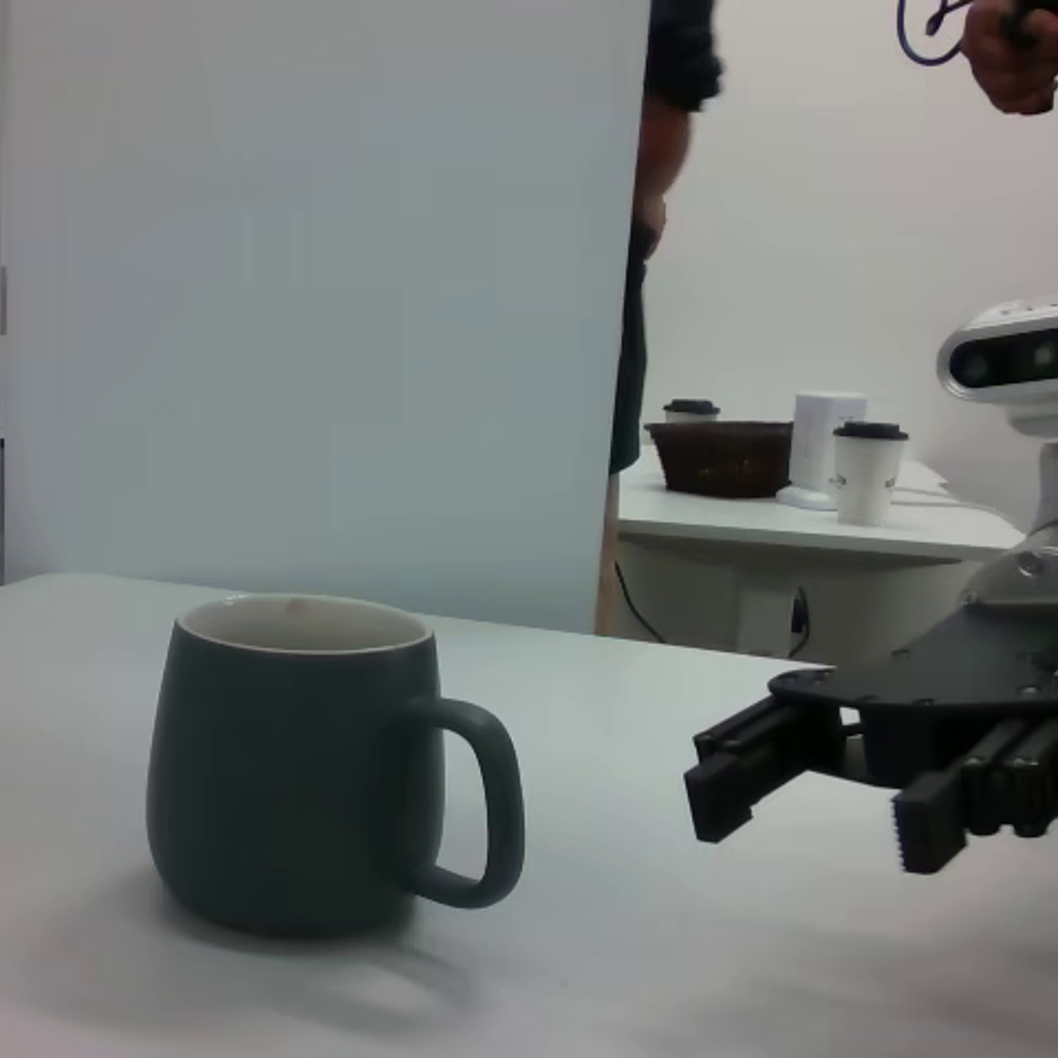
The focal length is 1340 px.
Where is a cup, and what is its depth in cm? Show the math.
Location: (296, 799)
Opposite edges: (150, 765), (516, 765)
Span in the image = 516 − 150 = 366 px
Real span ≈ 11.5 cm
Depth = focal length × real span ÷ span in the image = 1340 × 11.5 ÷ 366 = 42.1 cm
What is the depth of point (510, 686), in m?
0.696
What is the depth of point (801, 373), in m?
2.561
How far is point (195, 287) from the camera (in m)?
0.834
